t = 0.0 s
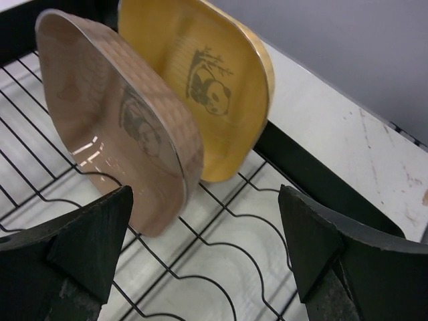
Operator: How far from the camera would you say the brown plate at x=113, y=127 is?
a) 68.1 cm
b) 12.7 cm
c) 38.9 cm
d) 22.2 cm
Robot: d)
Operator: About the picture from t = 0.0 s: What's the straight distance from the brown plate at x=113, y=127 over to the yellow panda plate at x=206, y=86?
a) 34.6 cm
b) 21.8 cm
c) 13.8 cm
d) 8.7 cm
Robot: d)
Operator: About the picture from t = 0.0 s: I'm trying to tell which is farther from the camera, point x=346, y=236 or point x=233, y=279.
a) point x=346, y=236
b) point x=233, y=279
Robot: b)
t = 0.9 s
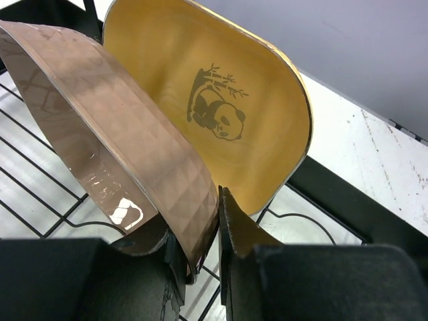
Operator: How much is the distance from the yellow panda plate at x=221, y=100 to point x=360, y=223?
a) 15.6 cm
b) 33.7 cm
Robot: a)
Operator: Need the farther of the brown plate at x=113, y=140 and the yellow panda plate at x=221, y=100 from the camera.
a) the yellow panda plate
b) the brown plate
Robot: a)
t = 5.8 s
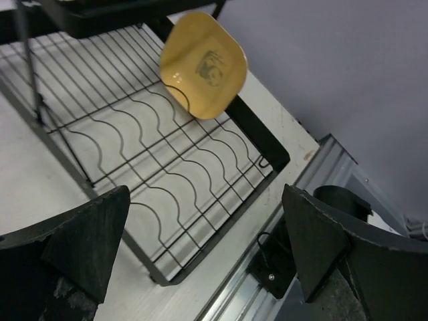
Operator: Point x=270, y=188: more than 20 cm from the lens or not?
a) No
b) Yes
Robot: b)
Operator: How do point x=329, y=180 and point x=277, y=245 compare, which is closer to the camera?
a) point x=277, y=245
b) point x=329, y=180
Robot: a)
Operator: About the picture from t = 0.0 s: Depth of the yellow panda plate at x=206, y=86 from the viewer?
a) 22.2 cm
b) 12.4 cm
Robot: a)
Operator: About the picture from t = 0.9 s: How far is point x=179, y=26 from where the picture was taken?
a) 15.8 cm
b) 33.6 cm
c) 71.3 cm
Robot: a)
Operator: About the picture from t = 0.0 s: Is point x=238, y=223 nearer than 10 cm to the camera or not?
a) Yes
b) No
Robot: b)
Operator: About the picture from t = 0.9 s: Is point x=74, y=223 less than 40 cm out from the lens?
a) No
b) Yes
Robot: b)
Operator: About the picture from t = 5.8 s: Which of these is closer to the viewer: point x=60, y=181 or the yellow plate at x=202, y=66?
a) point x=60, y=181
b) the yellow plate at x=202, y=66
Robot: a)
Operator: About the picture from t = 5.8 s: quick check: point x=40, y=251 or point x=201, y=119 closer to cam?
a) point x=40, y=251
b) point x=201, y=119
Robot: a)
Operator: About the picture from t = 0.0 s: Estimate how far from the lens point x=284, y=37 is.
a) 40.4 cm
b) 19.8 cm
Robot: a)
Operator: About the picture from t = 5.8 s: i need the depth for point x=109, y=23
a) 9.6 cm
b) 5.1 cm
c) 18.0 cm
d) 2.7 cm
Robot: c)
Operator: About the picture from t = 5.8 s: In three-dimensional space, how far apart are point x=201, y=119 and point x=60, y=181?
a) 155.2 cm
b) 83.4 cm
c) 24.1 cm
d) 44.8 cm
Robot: c)
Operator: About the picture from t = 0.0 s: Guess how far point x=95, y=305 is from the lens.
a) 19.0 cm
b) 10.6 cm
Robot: b)
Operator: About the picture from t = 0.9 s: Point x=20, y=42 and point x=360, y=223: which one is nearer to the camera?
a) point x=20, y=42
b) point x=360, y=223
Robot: a)
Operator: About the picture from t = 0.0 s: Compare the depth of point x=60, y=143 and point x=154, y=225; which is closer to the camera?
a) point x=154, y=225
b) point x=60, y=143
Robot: a)
